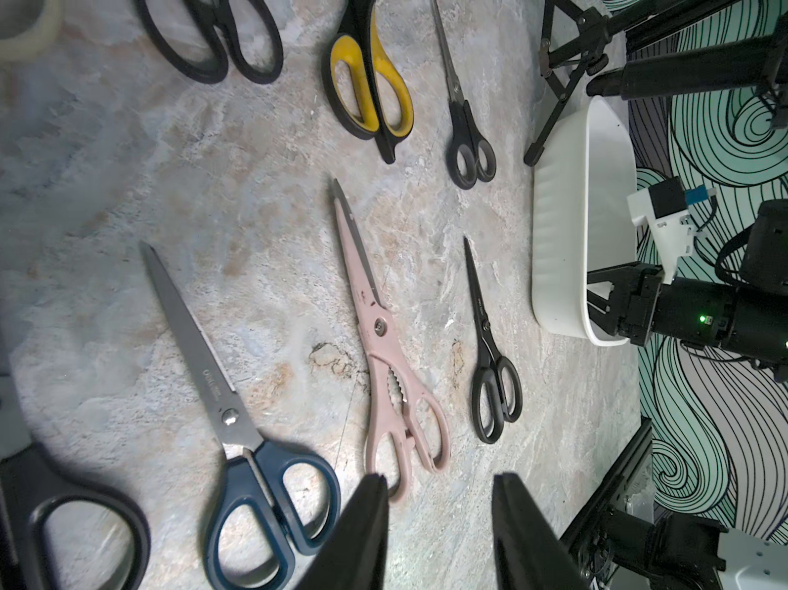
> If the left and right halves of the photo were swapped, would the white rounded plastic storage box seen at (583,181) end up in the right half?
no
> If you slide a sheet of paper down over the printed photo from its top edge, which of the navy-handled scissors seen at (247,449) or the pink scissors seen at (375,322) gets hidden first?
the pink scissors
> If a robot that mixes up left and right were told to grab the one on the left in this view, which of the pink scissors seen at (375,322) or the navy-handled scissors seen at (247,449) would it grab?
the pink scissors
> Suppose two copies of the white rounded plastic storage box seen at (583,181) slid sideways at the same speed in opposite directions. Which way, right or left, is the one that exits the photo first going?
right
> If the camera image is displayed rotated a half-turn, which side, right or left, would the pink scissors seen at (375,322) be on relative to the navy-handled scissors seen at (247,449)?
left
